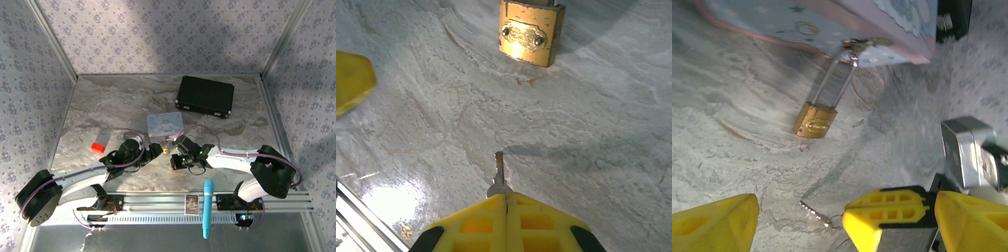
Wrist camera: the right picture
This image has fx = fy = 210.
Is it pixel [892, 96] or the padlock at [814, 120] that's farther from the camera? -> Pixel [892, 96].
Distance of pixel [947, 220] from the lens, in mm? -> 84 millimetres.
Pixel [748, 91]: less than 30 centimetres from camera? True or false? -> True.
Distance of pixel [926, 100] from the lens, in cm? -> 42.6 centimetres.
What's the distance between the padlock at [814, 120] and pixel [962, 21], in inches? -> 13.9 inches.
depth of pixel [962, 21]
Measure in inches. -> 13.9 inches.
